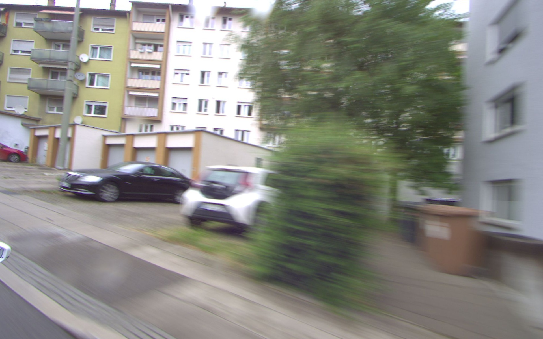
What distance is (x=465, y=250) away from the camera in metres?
4.45

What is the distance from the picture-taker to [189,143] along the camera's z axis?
1616 cm

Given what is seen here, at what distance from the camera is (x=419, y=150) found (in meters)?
9.38

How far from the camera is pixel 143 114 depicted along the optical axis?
27.2m

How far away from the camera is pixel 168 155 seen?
17.2 meters

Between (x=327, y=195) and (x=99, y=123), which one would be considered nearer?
(x=327, y=195)

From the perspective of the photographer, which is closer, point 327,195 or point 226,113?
point 327,195

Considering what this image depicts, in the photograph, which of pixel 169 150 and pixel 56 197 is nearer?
pixel 56 197

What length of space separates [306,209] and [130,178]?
8191 millimetres

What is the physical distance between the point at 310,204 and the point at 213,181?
10.0 ft

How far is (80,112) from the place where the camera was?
2785 centimetres

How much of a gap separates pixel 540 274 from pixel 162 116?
28719 mm

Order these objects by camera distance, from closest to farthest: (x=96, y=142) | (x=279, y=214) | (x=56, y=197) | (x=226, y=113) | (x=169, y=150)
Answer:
(x=279, y=214) → (x=56, y=197) → (x=169, y=150) → (x=96, y=142) → (x=226, y=113)

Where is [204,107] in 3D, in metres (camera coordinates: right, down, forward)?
(-6.80, -6.67, 27.65)

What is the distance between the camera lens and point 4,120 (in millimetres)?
25750

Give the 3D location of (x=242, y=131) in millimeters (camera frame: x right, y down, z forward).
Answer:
(-2996, -4299, 27524)

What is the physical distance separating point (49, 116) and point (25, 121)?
2.04m

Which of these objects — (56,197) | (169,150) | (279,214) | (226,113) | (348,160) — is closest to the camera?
(348,160)

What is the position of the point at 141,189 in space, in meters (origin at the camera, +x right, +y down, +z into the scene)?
(-4.70, 0.42, 9.99)

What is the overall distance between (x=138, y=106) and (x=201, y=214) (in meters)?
26.8

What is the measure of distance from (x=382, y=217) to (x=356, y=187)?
447 mm

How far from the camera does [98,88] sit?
27985 mm

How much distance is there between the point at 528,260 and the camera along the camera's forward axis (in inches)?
146
